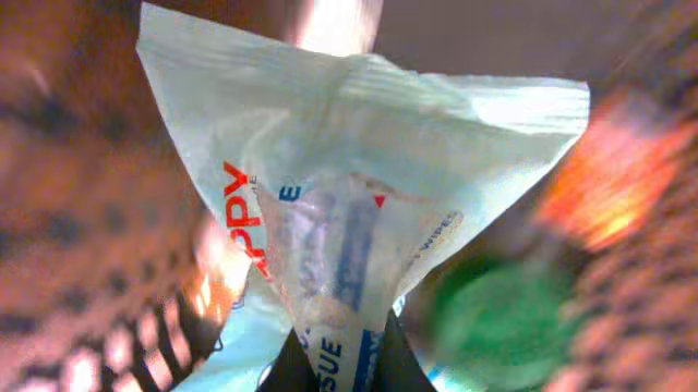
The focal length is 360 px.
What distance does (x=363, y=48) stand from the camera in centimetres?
20.4

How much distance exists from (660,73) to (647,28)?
0.026 m

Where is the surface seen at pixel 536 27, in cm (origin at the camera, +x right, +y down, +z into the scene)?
(10.5, -9.6, 19.8)

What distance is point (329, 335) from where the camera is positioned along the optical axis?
69mm

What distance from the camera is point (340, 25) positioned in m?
0.201

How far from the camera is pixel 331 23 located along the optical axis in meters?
0.200

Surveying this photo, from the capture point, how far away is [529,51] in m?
0.201

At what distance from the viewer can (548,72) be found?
202 mm

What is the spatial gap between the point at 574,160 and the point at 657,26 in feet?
0.273

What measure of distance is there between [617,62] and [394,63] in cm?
12.7

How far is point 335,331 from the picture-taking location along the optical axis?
70 millimetres

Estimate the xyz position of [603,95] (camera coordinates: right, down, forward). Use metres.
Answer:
(0.147, -0.059, 0.203)

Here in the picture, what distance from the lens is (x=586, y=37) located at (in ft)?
0.650

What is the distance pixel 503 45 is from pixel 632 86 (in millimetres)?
78
